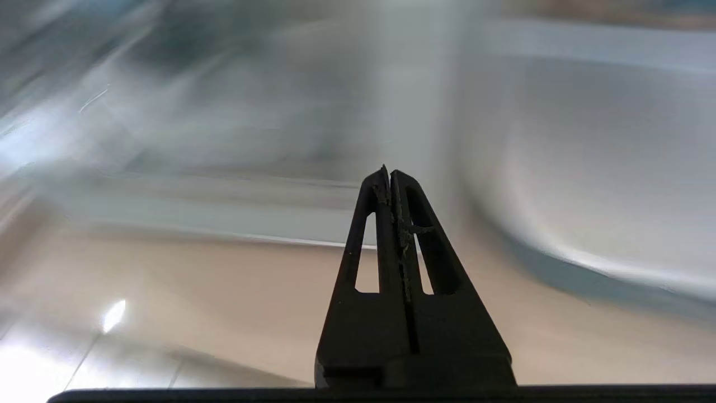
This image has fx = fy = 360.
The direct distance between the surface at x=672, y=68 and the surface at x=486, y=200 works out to 33 centimeters.
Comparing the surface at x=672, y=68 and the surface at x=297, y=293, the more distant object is the surface at x=672, y=68.
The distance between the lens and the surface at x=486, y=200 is 39 centimeters.
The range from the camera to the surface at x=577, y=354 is 31 centimeters.
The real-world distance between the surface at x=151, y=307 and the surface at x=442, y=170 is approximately 33 centimeters.
